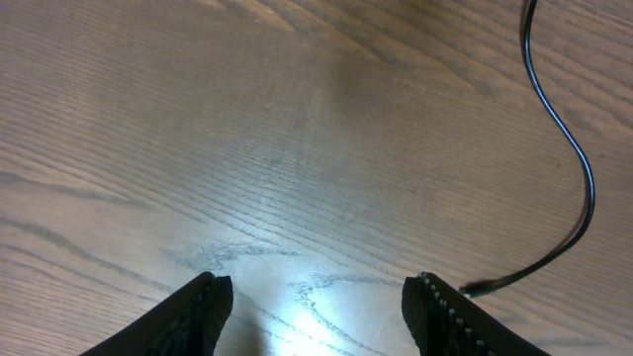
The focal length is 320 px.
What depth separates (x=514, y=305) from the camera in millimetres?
299

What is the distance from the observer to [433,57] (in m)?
0.268

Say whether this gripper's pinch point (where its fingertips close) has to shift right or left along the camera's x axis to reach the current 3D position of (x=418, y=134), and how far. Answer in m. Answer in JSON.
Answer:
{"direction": "right", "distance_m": 0.087}

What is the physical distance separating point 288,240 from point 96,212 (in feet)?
0.572

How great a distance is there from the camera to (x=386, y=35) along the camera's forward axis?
266mm

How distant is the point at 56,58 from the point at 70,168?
0.093 meters

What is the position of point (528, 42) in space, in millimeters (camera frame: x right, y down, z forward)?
(174, -114, 265)

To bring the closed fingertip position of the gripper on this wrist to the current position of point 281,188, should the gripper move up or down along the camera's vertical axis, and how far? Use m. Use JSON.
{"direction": "up", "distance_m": 0.025}

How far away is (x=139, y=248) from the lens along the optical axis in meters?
0.291

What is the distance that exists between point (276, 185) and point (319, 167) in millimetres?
41

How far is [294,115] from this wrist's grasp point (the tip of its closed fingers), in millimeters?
201

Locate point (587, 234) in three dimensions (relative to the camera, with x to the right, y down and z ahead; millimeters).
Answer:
(244, 51, 289)

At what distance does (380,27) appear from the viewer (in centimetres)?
26.5

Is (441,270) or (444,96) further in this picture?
(441,270)

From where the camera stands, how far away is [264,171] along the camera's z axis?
0.923 ft

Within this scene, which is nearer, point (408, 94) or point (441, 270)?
point (408, 94)

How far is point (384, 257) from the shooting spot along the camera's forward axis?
29.3 cm

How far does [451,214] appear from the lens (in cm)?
28.7

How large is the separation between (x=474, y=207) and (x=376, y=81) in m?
0.141

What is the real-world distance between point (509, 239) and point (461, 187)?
0.223 feet

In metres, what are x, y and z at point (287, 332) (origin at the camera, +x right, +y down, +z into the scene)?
(-0.030, 0.146, 0.303)

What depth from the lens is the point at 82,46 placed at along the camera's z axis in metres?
0.267

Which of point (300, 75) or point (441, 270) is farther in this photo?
point (441, 270)

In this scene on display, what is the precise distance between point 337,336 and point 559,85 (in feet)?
0.977

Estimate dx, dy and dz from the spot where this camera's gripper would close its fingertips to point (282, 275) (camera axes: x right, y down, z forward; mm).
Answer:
(-33, 55, 200)
